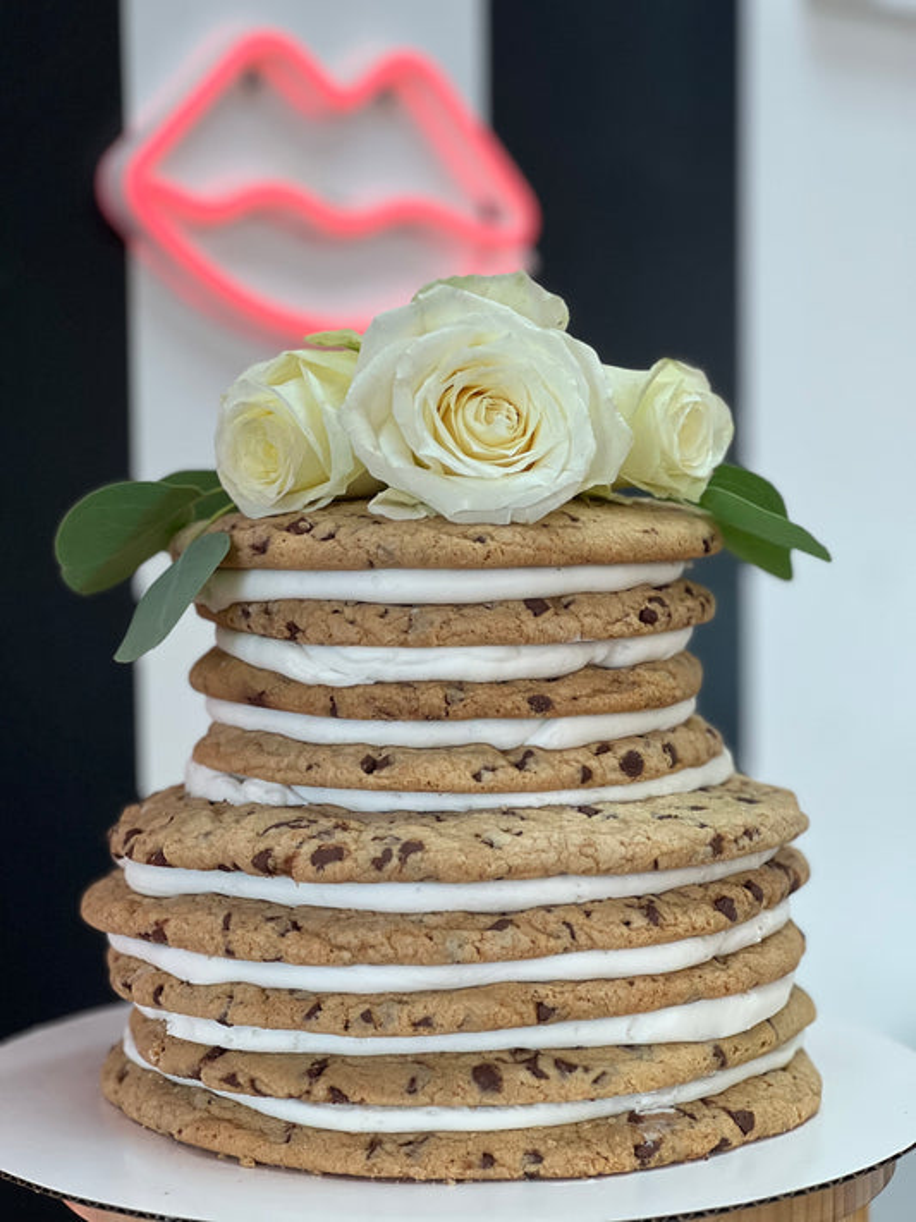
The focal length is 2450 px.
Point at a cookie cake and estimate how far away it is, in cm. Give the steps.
Pixel: (458, 777)
Endpoints: (458, 1176), (464, 282)
Apparent size = sqrt((464 - 458)**2 + (1176 - 282)**2) = 894 px
Actual size ~ 29.5 cm
Depth = focal length * actual size / apparent size = 2450 * 29.5 / 894 = 80.8 cm
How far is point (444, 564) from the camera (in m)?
0.801
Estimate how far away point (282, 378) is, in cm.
84.7
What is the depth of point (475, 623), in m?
0.805
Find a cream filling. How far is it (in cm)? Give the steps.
Pixel: (454, 973)
Endpoints: (114, 947), (784, 922)
Apparent size = sqrt((784 - 114)**2 + (947 - 922)**2) = 670 px
Actual size ~ 21.7 cm
Depth = focal length * actual size / apparent size = 2450 * 21.7 / 670 = 79.4 cm
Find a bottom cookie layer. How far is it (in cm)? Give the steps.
Pixel: (473, 1148)
Endpoints: (107, 1097), (808, 1118)
Apparent size = sqrt((808 - 107)**2 + (1118 - 1097)**2) = 701 px
Actual size ~ 22.6 cm
Depth = focal length * actual size / apparent size = 2450 * 22.6 / 701 = 79.0 cm
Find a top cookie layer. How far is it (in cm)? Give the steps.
Pixel: (468, 542)
Endpoints: (231, 547), (715, 537)
Apparent size = sqrt((715 - 231)**2 + (547 - 537)**2) = 484 px
Actual size ~ 16.1 cm
Depth = focal length * actual size / apparent size = 2450 * 16.1 / 484 = 81.5 cm
